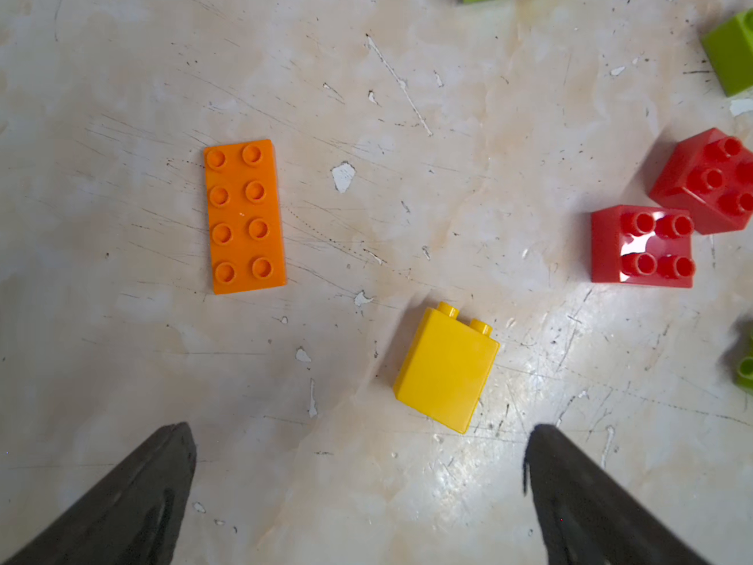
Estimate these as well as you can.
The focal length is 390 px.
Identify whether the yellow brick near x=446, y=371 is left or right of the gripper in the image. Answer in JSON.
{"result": "right"}
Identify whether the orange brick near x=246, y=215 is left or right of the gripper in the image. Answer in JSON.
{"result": "left"}
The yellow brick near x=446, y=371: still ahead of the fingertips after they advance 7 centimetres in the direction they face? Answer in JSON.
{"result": false}
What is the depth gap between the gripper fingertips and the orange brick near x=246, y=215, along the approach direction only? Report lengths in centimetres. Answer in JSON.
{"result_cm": 9.5}
